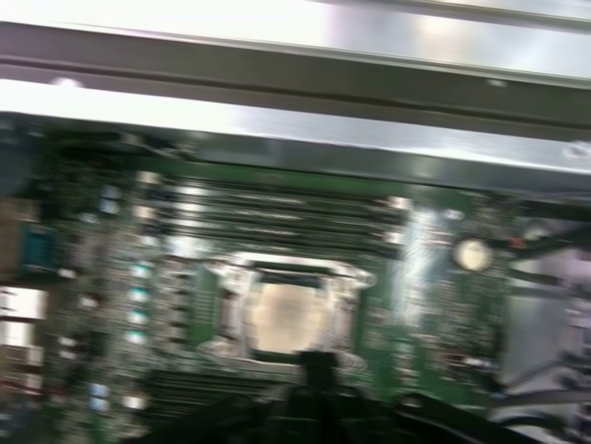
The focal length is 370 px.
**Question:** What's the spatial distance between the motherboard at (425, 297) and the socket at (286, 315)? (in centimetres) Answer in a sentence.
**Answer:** The actual distance between the motherboard at (425, 297) and the socket at (286, 315) is close to 9.2 centimetres.

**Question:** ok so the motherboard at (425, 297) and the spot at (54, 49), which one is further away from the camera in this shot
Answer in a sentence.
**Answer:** Of the motherboard at (425, 297) and the spot at (54, 49), the more distant from the viewpoint is the motherboard at (425, 297).

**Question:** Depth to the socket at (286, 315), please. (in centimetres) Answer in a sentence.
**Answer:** The socket at (286, 315) has a depth from the camera of 22.9 centimetres.

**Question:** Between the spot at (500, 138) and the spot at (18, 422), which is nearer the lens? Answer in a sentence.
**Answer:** Of the spot at (18, 422) and the spot at (500, 138), the camera is closer to the spot at (500, 138).

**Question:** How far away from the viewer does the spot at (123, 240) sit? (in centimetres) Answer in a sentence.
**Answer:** From the viewpoint of this photo, the spot at (123, 240) is 23.3 centimetres away.

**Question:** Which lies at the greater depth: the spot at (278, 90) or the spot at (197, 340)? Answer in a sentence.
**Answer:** Comparing the spot at (278, 90) with the spot at (197, 340), the object at greater depth is the spot at (197, 340).

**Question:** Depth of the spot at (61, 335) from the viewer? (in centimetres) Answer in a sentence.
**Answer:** The spot at (61, 335) sits 23.4 centimetres from the camera.

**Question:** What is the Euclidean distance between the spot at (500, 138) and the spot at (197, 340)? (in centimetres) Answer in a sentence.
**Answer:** Taking depth into account, the spot at (500, 138) and the spot at (197, 340) are 21.1 centimetres apart.

